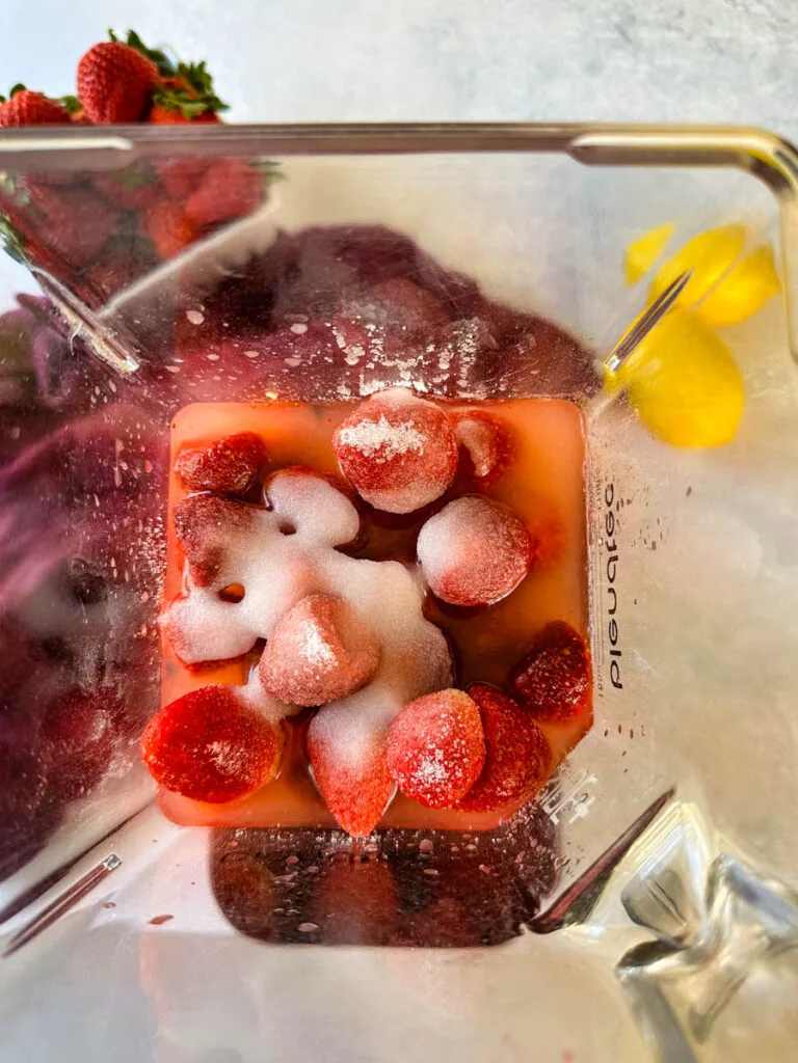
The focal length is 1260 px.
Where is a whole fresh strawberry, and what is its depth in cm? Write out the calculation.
Position in the image: (115, 83)
Edge pixels: (112, 124), (114, 35)
Span in the image = sqrt((114 - 112)**2 + (124 - 35)**2) = 89 px
Physical span ~ 3.6 cm
Depth = focal length * physical span / span in the image = 1260 * 3.6 / 89 = 51.0 cm
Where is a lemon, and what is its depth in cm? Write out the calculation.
Position in the image: (684, 384)
Edge pixels: (655, 327), (717, 445)
Span in the image = sqrt((717 - 655)**2 + (445 - 327)**2) = 133 px
Physical span ~ 5.3 cm
Depth = focal length * physical span / span in the image = 1260 * 5.3 / 133 = 50.2 cm
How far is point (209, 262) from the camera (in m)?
0.490
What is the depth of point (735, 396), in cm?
48.5
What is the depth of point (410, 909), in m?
0.492
